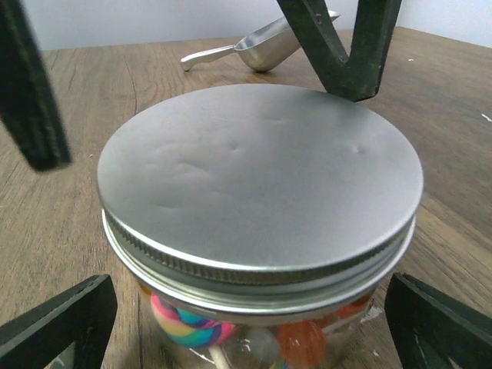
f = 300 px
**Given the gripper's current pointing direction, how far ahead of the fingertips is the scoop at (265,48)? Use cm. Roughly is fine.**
28 cm

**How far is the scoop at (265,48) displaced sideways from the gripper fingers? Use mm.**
right by 17 mm

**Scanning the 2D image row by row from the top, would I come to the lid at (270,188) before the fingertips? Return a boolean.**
true

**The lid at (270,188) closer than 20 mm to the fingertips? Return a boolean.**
false

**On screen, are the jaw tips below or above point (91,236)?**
below

